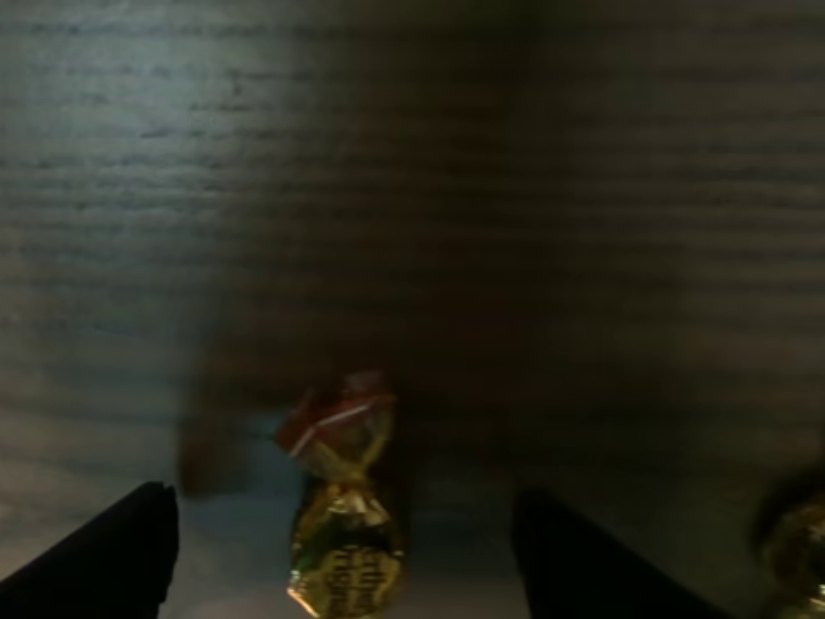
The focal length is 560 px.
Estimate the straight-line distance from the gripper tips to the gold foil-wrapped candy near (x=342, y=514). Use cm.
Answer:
0.8 cm
